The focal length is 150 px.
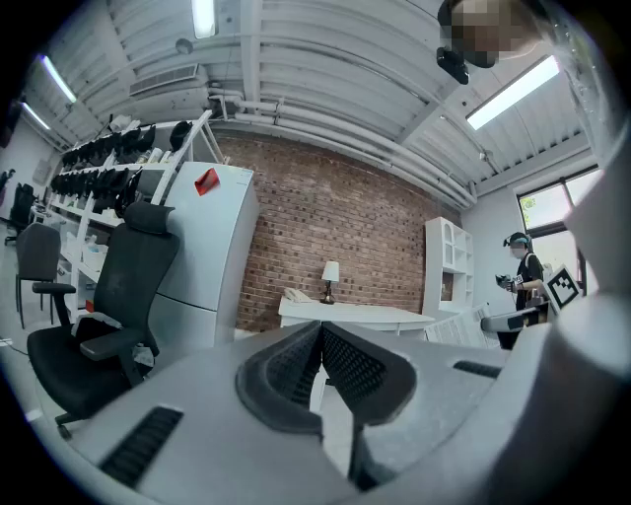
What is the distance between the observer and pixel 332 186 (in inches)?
62.33

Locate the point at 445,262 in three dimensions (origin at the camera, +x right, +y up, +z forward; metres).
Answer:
(1.517, -0.145, 1.434)

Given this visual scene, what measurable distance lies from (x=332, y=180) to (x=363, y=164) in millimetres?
557

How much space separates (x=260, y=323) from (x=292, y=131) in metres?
2.00

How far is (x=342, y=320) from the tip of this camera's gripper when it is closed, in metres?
0.78

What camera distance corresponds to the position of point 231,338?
1004mm

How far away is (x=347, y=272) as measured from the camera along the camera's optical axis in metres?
1.48

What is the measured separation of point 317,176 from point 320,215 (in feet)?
1.57

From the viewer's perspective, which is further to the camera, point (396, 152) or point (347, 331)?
point (396, 152)

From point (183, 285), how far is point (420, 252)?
237.2 centimetres

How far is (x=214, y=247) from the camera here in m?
0.69

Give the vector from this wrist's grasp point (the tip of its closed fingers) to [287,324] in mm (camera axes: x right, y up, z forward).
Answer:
(-173, -363, 675)

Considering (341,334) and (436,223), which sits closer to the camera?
(341,334)

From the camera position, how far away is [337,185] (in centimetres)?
160.1

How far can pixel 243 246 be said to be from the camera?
1005mm

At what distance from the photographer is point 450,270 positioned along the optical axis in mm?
1506

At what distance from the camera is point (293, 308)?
0.90m

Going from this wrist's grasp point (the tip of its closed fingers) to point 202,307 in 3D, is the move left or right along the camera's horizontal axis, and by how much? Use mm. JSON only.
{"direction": "left", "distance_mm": 600}

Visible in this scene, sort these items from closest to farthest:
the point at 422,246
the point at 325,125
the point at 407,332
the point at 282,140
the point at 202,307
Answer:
the point at 202,307, the point at 407,332, the point at 325,125, the point at 282,140, the point at 422,246

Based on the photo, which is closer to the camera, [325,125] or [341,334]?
[341,334]

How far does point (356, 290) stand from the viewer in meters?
1.47

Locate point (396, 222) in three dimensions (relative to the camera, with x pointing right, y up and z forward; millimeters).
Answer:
(1006, 355, 1719)

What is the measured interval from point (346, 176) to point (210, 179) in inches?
56.35

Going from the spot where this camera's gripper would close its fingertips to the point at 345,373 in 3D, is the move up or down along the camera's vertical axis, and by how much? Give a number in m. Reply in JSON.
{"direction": "down", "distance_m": 0.024}

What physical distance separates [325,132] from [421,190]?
1677 mm

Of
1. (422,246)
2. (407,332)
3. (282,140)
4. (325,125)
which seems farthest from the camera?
(422,246)

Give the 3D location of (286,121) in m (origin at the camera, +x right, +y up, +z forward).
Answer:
(-0.324, 1.387, 1.288)
